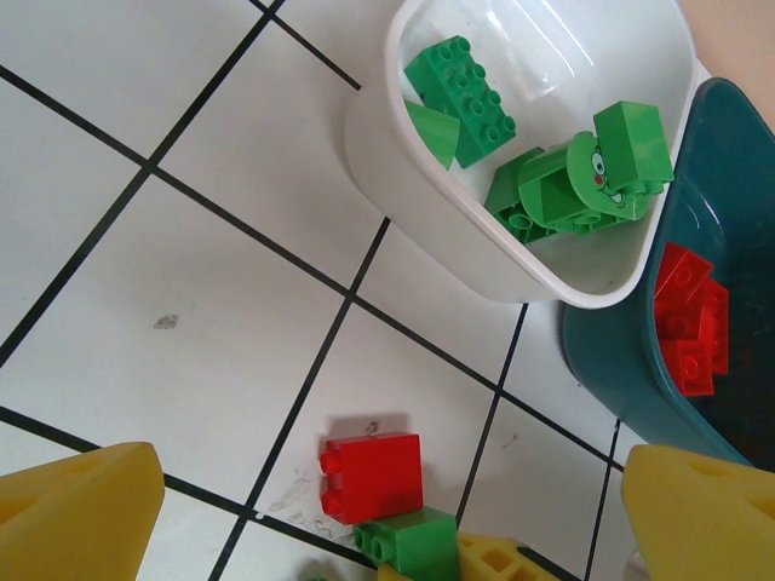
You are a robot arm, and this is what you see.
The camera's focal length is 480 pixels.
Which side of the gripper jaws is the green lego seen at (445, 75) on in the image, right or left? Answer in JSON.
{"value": "right"}
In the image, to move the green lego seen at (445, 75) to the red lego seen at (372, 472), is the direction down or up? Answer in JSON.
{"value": "down"}
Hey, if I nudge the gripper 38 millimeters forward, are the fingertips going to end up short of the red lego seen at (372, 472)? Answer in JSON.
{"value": true}
